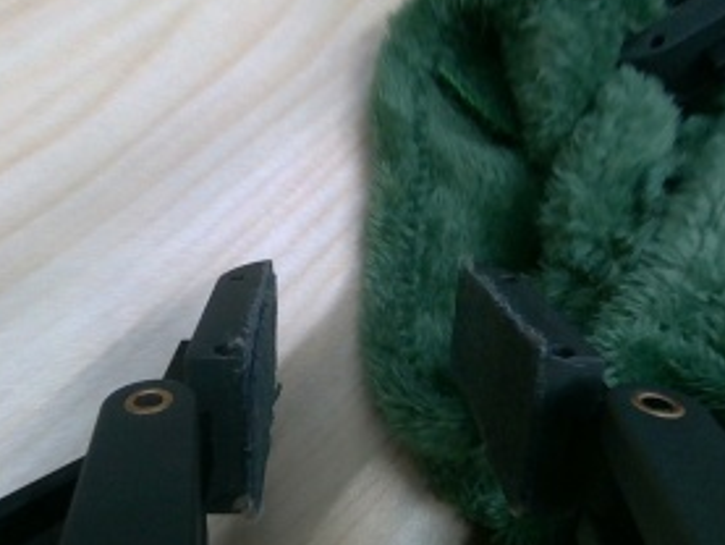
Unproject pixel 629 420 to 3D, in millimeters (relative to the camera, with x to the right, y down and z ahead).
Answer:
(30, 17, 67)

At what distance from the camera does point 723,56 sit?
5.20 inches

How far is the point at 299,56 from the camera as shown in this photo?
15.8 centimetres

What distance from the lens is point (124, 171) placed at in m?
0.130

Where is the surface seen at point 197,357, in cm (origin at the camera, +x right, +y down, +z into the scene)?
(-2.1, 1.1, 7.0)

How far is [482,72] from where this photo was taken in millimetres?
145

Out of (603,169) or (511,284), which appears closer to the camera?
(511,284)

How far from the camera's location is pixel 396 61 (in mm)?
147

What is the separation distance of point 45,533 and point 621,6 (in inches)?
5.81

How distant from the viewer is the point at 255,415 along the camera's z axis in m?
0.075

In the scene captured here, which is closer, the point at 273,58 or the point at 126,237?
the point at 126,237

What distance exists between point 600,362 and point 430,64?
98mm

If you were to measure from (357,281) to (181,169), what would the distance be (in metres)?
0.050

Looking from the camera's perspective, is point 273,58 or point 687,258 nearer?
point 687,258

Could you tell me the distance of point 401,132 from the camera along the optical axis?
5.57 inches

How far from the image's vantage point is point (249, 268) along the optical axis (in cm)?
9.6

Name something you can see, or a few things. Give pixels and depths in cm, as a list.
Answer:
- cloth (613, 221): 11.1 cm
